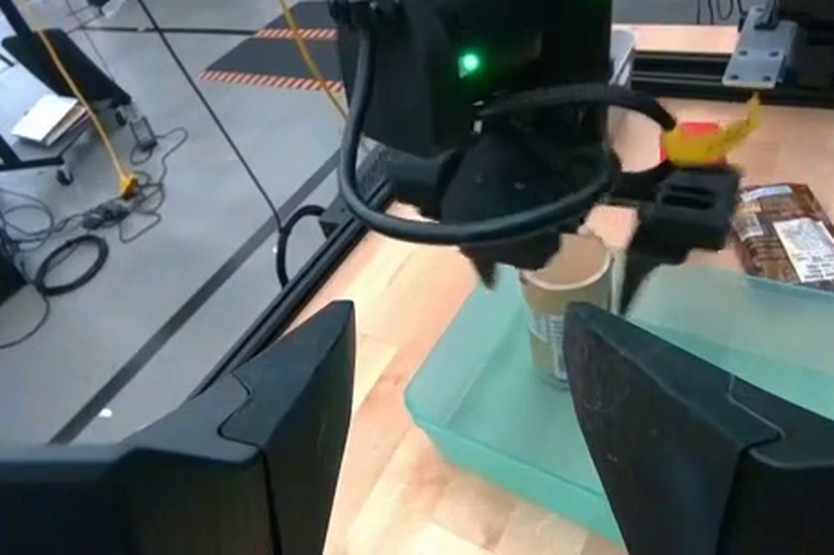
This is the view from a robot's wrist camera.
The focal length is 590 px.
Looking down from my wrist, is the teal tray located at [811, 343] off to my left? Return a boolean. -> false
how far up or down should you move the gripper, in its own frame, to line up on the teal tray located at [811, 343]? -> Move 14.8 centimetres down.
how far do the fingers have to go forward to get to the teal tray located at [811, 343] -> 24.9 centimetres from the fingertips.
